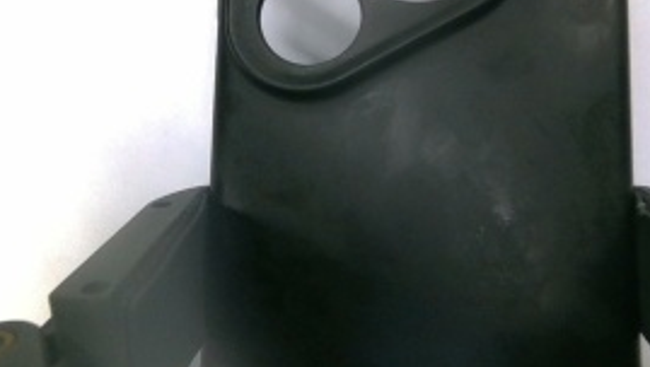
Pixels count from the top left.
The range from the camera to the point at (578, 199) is 7.9 cm.
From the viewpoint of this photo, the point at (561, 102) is 7.9 cm away.
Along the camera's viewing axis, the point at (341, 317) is 8.3 cm out.
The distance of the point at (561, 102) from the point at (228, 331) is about 6.4 cm.
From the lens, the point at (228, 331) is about 8.6 cm away.
